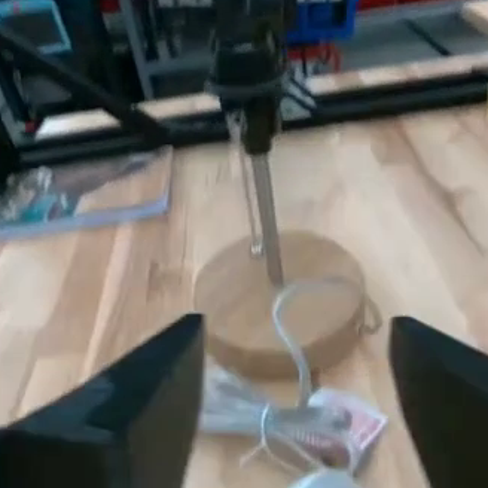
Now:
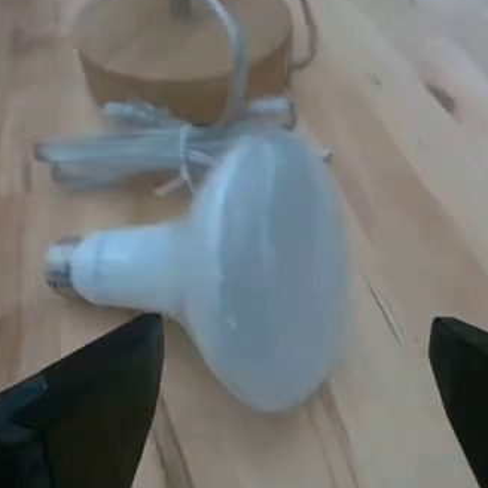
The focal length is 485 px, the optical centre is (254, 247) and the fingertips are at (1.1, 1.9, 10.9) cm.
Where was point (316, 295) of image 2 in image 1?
out of view
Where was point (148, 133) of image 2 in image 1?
[239, 405]
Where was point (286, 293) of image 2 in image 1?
out of view
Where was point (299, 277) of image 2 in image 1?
out of view
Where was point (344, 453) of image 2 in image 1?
out of view
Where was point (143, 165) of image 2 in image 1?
[234, 432]
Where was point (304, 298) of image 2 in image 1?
out of view
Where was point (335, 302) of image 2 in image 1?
out of view
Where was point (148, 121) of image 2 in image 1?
[240, 393]
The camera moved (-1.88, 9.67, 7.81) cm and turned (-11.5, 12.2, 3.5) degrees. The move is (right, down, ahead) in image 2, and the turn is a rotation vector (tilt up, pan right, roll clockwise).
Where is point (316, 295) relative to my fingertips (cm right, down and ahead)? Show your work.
Match in image 1: out of view, so can't triangulate
Depth by eye ≈ 16.6 cm
Right of the camera = (x − centre x) × depth ÷ focal length = (316 − 254) × 16.6 ÷ 485 = 2.1 cm
Down from the camera = (y − centre y) × depth ÷ focal length = (295 − 247) × 16.6 ÷ 485 = 1.6 cm
Offset = (right, down, depth) − fingertips = (2.1, 1.6, 16.6) − (1.1, 1.9, 10.9) = (1.0, -0.3, 5.7) cm
Between the fingers? no
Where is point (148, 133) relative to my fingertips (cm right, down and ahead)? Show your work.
Match in image 1: (239, 405)
Lens distortion: small
Without the rotation = (239, 405) rotated by (11.5, -12.2, -3.5) degrees = (143, 309)
Parallax in y = 309 − 133 = 176 px
Pixels from centre = 309 − 247 = 62 px
Depth = (focal length × move down − pixels from centre × move ahead) ÷ parallax = (485 × 9.67 − 62 × 7.81) ÷ 176 = (4689.95 − 484.22) ÷ 176 = 4205.73 ÷ 176 = 23.9 cm
Right of the camera = (x − centre x) × depth ÷ focal length = (148 − 254) × 23.9 ÷ 485 = -5.2 cm
Down from the camera = (y − centre y) × depth ÷ focal length = (133 − 247) × 23.9 ÷ 485 = -5.6 cm
Offset = (right, down, depth) − fingertips = (-5.2, -5.6, 23.9) − (1.1, 1.9, 10.9) = (-6.3, -7.5, 13.0) cm
Between the fingers? no
